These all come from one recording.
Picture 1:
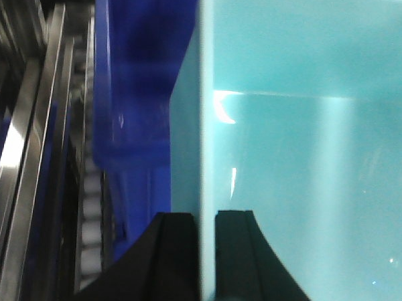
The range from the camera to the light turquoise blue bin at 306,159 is 8 inches.
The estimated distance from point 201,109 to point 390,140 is 6 inches.
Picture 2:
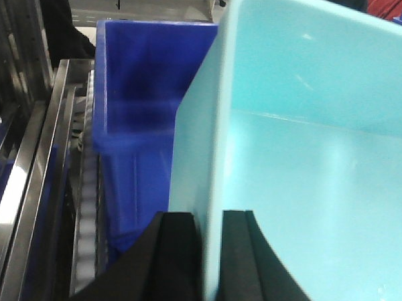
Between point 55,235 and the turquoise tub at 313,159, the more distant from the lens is point 55,235.
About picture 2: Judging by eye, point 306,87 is 7 inches from the camera.
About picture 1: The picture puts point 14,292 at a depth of 14 inches.
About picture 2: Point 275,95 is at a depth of 7 inches.
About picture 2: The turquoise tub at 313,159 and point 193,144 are 4 inches apart.
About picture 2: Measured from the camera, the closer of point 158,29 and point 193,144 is point 193,144.
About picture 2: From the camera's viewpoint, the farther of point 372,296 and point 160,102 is point 160,102.
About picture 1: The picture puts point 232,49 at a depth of 6 inches.
